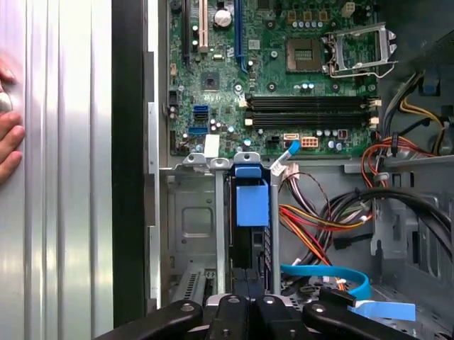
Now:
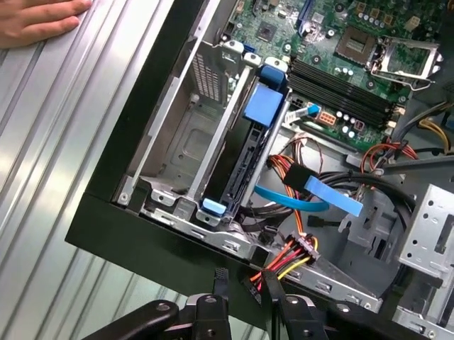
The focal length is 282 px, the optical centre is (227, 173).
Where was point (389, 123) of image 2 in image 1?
[372, 121]
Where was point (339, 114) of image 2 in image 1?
[319, 133]
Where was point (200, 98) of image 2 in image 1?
[176, 176]
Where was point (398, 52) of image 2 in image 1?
[347, 43]
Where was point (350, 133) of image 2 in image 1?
[337, 145]
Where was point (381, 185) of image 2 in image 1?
[396, 196]
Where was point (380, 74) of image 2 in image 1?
[340, 73]
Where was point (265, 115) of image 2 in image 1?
[260, 215]
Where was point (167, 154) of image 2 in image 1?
[169, 246]
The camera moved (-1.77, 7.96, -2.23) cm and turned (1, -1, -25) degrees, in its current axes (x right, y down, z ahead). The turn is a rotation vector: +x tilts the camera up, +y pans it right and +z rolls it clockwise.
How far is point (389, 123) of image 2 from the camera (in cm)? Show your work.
Match in image 1: (372, 121)
Lens distortion: small
Without the rotation = (372, 121) rotated by (-1, 1, 25) degrees = (385, 193)
Parallax in y = 193 - 123 = 70 px
Pixels from centre = 193 - 173 = 20 px
Depth = (focal length * move down - pixels from centre * move ahead) / parallax = (282 * 7.96 - 20 * (-2.23)) / 70 = (2244.72 - (-44.6)) / 70 = 2289.32 / 70 = 32.7 cm
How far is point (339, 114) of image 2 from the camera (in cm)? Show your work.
Match in image 1: (319, 133)
Lens distortion: small
Without the rotation = (319, 133) rotated by (-1, 1, 25) degrees = (332, 181)
Parallax in y = 181 - 114 = 67 px
Pixels from centre = 181 - 173 = 8 px
Depth = (focal length * move down - pixels from centre * move ahead) / parallax = (282 * 7.96 - 8 * (-2.23)) / 67 = (2244.72 - (-17.84)) / 67 = 2262.56 / 67 = 33.8 cm
